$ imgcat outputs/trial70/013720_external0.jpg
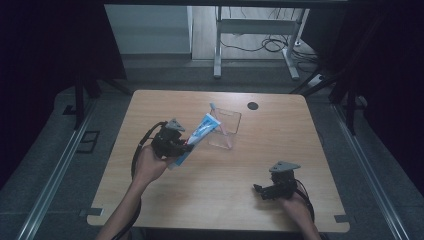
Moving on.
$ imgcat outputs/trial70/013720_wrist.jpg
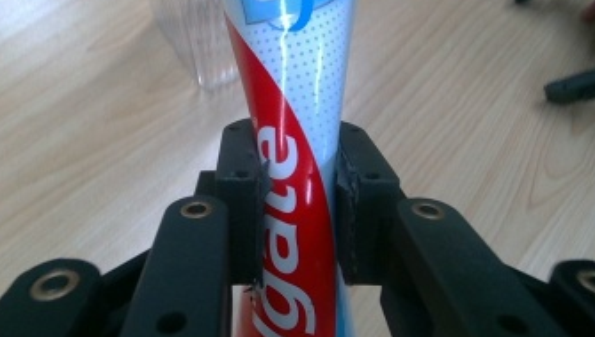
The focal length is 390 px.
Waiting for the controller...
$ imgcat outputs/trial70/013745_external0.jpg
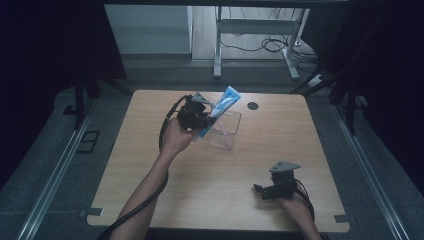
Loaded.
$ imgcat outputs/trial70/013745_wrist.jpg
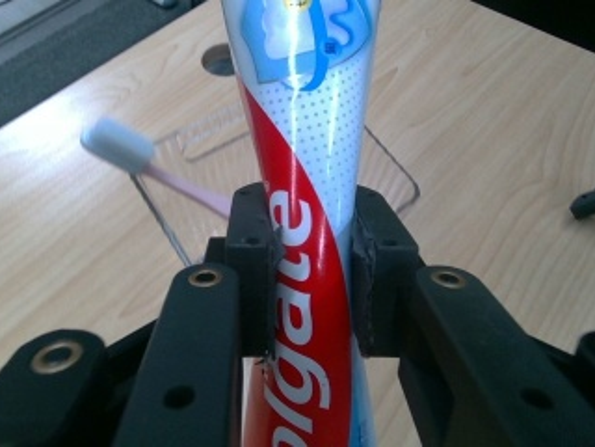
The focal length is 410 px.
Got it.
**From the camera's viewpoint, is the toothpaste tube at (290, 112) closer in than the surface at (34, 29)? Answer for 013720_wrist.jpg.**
yep

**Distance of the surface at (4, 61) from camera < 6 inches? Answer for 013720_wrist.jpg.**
nope

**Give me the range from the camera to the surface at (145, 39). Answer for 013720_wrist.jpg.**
10.4 inches

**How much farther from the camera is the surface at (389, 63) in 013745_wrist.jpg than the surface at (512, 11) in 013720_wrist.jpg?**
2.7 inches

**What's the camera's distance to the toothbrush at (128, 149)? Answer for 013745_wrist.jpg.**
6.4 inches

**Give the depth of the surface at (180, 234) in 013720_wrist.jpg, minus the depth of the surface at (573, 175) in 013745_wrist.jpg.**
-10.6 inches

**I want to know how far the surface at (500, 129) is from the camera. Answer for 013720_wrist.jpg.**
11.0 inches

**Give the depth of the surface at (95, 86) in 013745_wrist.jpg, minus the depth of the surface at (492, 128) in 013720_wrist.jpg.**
3.2 inches

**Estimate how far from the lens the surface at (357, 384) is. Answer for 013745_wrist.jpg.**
3.7 inches

